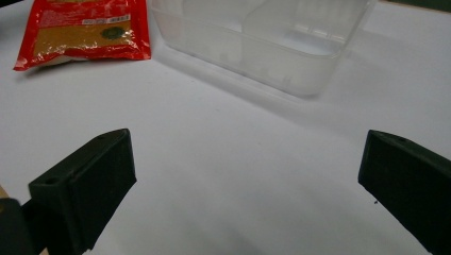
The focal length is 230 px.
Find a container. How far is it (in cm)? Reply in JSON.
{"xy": [296, 26], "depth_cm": 30.5}
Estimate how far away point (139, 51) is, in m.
0.28
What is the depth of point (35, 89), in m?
0.25
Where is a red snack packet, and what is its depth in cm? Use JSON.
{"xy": [79, 29], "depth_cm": 29.7}
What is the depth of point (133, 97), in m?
0.24
